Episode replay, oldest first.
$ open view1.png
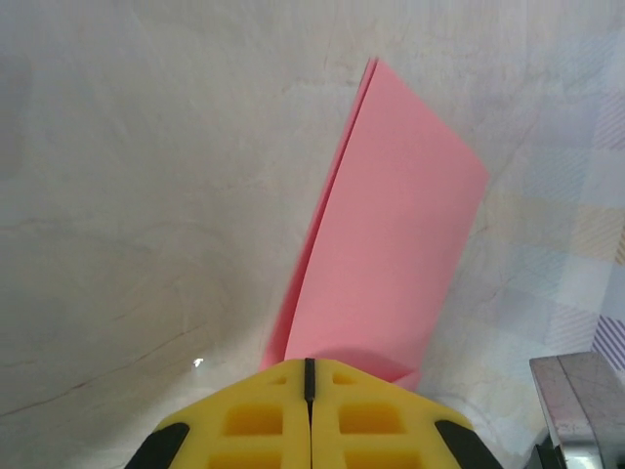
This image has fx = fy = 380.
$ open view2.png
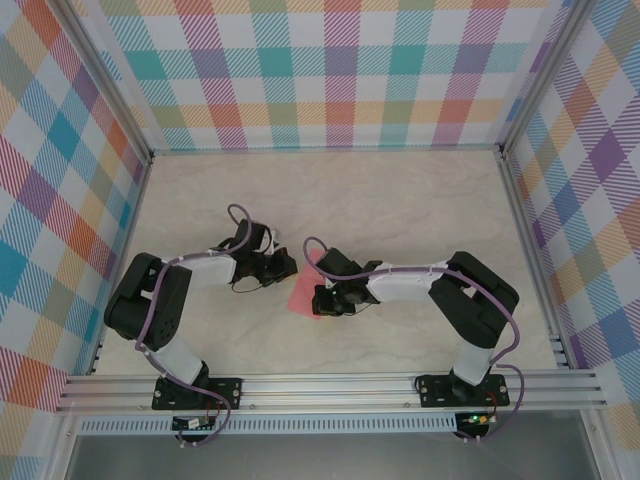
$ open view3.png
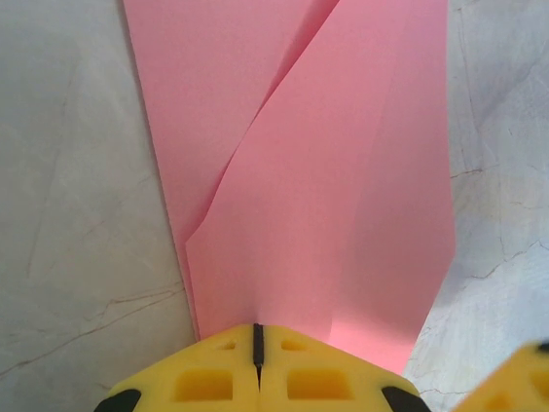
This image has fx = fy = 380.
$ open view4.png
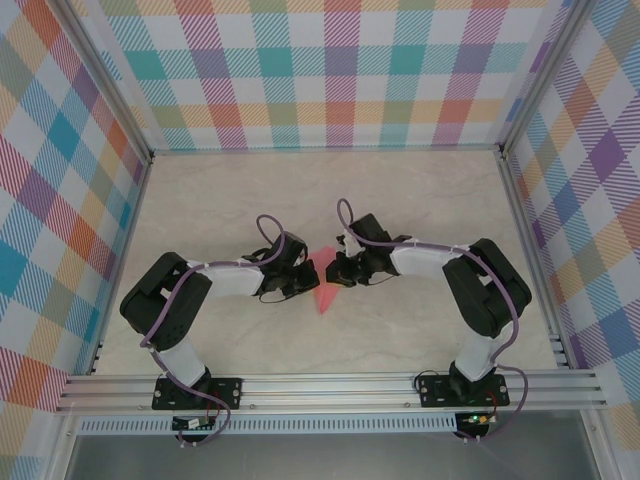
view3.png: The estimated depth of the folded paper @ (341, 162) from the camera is 0.100 m.
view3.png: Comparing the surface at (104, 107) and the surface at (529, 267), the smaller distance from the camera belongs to the surface at (104, 107).
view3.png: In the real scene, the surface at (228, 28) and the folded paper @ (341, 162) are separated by 0.044 m, point to point.
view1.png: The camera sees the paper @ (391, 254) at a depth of 0.144 m.
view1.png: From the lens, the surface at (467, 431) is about 0.060 m away.
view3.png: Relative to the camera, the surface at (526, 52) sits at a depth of 0.145 m.
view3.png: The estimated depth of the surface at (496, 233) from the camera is 0.166 m.
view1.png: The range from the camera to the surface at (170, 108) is 0.078 m.
